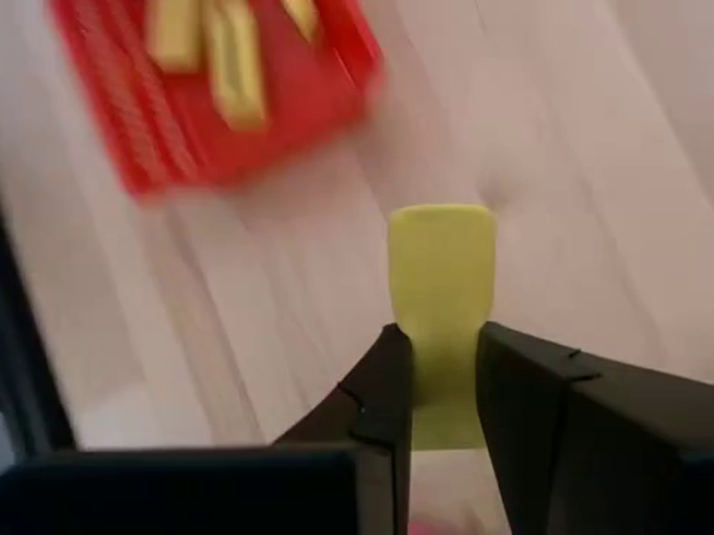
Query: Order the spot at 621,159 and the spot at 26,351 by distance to the camera: which is closest?
Result: The spot at 621,159.
Query: how far away is the spot at 292,354 from the camera in this shot
Result: 229 mm.
Query: How far does the spot at 75,342 lie from the point of view of this shot?
Result: 250 mm.
